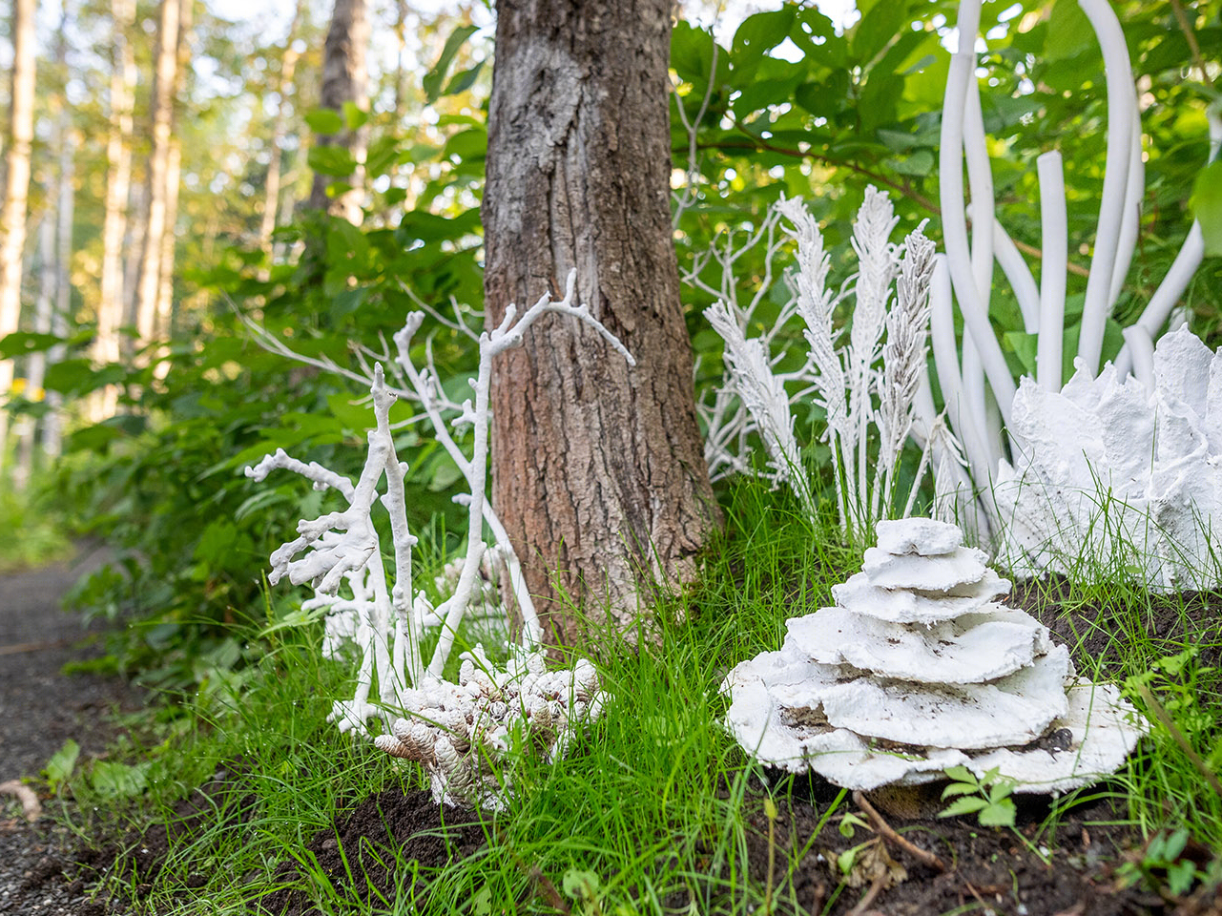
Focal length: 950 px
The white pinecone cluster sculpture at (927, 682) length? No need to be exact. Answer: 28 cm
